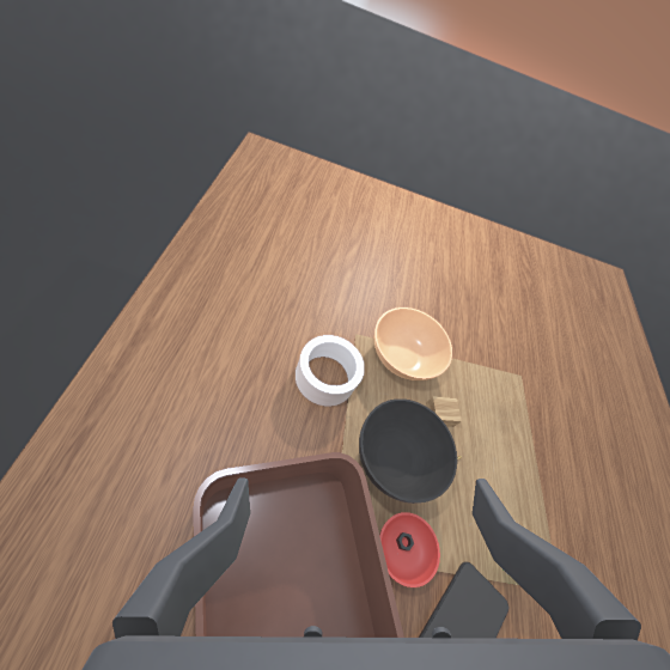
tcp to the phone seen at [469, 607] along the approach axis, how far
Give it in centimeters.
That'd be 22.0 centimeters.
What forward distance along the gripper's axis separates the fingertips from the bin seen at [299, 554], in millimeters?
Roughly 228 millimeters ahead of the tips.
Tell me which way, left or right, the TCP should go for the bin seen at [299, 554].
It's left for the bin seen at [299, 554].
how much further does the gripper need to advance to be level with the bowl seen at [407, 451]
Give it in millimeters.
Estimated 359 millimeters.
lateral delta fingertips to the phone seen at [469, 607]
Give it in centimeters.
About 15.6 centimeters right.
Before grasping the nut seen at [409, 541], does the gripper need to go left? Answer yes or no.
no
